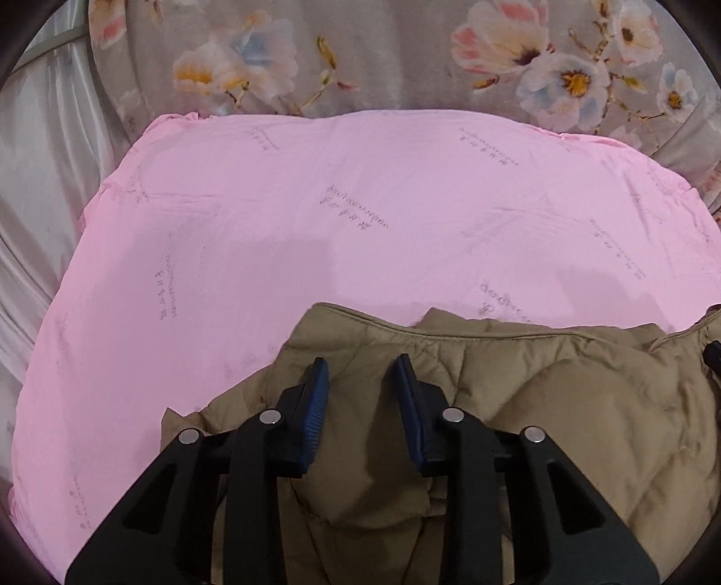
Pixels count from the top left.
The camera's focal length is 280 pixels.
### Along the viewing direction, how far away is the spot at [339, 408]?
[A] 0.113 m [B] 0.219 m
[A]

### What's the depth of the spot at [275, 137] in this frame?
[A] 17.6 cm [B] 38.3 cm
[B]

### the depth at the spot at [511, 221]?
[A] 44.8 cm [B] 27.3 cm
[B]

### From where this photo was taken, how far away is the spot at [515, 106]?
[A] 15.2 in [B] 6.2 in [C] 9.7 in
[A]

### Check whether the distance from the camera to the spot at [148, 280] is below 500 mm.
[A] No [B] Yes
[B]

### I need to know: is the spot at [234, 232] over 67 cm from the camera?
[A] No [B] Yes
[A]

